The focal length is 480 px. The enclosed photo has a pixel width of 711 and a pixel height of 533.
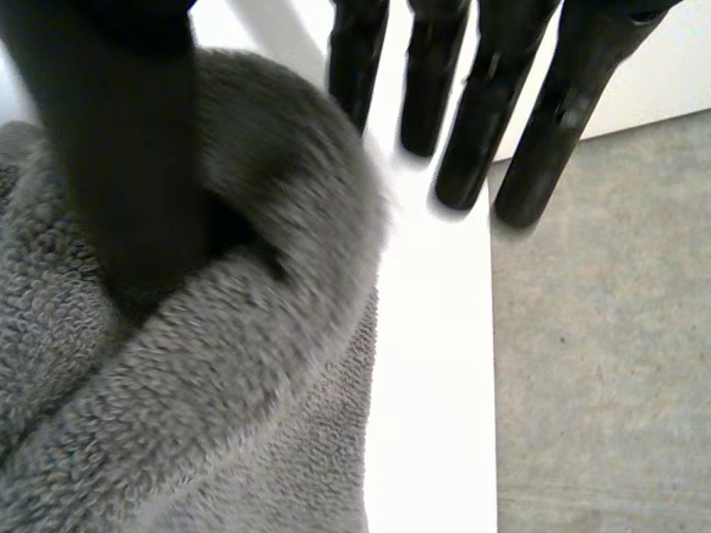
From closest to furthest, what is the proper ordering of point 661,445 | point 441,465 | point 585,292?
point 441,465, point 661,445, point 585,292

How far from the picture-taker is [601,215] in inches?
29.72

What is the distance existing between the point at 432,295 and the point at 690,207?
45.6 centimetres

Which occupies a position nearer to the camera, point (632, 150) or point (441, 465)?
point (441, 465)

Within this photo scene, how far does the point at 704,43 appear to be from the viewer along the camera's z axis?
64.8cm

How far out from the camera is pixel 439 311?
53.4cm

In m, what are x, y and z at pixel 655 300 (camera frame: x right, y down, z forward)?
(0.411, 0.046, 0.656)

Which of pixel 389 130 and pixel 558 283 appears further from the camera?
pixel 558 283

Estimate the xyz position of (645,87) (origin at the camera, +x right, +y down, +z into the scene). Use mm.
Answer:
(439, -272, 720)

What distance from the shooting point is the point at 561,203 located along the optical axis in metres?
0.801

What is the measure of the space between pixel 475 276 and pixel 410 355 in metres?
0.286

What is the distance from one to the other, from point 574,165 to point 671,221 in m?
0.187

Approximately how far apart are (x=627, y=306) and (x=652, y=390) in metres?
0.120

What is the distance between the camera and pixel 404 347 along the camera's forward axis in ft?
1.426

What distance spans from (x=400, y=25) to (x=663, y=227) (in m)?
0.477

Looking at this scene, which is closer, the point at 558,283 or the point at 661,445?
the point at 661,445

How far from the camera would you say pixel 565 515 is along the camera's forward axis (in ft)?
1.929

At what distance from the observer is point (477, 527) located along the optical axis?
21.27 inches

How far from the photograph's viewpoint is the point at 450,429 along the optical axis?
20.05 inches

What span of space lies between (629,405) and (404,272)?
378 mm

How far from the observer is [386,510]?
1.166 ft

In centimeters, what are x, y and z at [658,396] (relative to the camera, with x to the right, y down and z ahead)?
(38.0, 16.3, 60.0)

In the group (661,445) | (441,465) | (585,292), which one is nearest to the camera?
(441,465)
